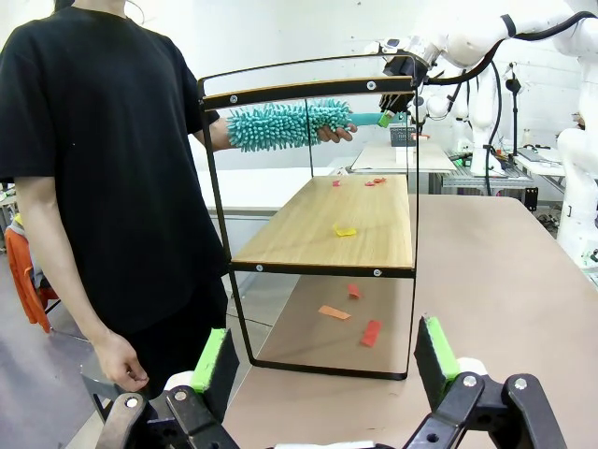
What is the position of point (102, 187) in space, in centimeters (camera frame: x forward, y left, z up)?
(42.9, 29.9, 7.9)

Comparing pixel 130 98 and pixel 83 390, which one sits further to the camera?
pixel 83 390

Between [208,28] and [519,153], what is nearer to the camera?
[208,28]

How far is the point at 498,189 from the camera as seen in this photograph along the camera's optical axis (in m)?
1.750

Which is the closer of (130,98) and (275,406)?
(275,406)

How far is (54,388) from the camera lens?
125.3cm

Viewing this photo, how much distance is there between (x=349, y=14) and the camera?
2749 millimetres

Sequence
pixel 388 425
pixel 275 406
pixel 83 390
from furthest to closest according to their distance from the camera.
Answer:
pixel 83 390
pixel 275 406
pixel 388 425

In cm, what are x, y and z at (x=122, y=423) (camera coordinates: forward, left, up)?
(7.7, 5.2, -5.2)

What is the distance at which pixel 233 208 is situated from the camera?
3.714 feet

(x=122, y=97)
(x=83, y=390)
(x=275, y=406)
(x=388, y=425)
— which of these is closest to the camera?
(x=388, y=425)

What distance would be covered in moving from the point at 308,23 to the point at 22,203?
130.34 inches

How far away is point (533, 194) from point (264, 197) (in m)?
1.619

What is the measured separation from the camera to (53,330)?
1.690m

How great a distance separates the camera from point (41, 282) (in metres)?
1.549

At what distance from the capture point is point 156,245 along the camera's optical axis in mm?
524

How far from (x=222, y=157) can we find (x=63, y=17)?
5.682 ft

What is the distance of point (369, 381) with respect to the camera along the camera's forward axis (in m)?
0.387

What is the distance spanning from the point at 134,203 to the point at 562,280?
0.772 metres

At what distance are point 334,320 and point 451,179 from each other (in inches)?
59.76

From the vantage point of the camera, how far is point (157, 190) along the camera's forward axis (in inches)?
20.59

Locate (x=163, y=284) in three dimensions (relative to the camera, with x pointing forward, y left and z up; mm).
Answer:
(545, 247, -74)

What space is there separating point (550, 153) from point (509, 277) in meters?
2.253
